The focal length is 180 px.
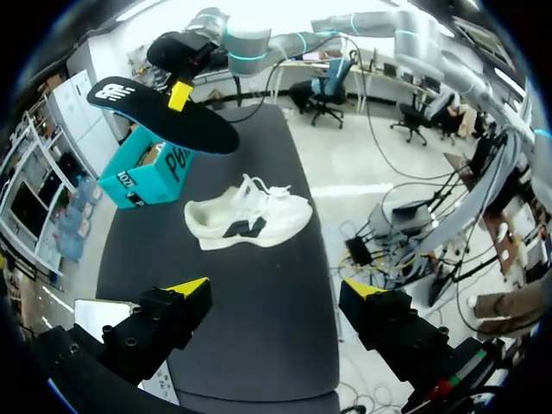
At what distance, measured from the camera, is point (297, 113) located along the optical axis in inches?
93.09

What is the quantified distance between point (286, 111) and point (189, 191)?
2.318 meters

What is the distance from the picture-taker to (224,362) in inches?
10.51

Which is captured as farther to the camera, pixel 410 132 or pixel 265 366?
pixel 410 132

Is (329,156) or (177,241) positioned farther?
(329,156)

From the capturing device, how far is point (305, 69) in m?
2.407

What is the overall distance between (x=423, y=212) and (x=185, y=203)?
1343 mm

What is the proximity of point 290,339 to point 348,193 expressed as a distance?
1381 millimetres

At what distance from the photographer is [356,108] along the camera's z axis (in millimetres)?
2597

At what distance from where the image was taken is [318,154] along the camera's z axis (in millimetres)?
1795

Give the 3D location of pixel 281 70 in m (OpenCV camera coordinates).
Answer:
(0.075, -2.044, 2.053)

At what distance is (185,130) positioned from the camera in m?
0.200

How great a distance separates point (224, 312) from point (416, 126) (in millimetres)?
3218

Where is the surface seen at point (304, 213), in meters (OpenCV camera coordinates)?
(0.064, 0.004, 0.408)

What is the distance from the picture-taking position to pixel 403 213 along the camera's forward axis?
37.08 inches

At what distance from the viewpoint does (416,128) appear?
2022 millimetres

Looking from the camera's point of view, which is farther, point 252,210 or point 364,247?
point 364,247
